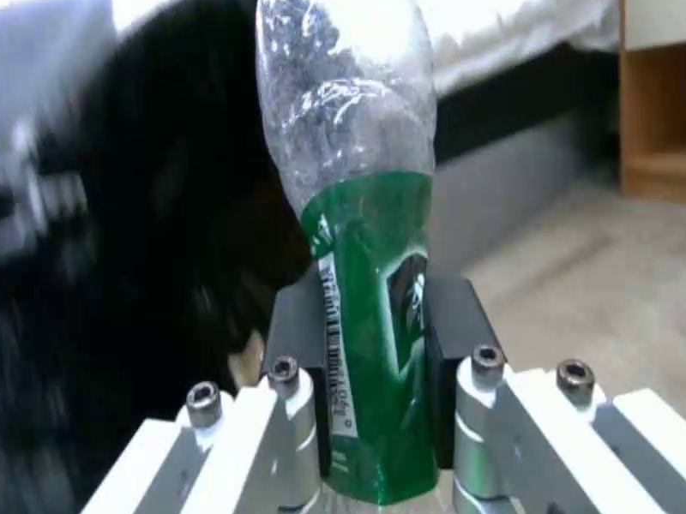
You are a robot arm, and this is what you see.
Depth estimate for the surface at (486, 200), please.
(a) 160.2 centimeters (b) 96.6 centimeters

b

How far into the scene is the surface at (460, 86), counting from the camera?
(a) 83.8 centimeters (b) 45.2 centimeters

a

Tell which is farther away: the surface at (612, 61) or the surface at (481, 238).
(a) the surface at (481, 238) (b) the surface at (612, 61)

b

How far is the surface at (573, 320) from where the picture was taken?
(a) 70.8 centimeters (b) 108.9 centimeters

a

What depth does the camera see the surface at (460, 213) at?
(a) 199.0 centimeters (b) 92.5 centimeters

b

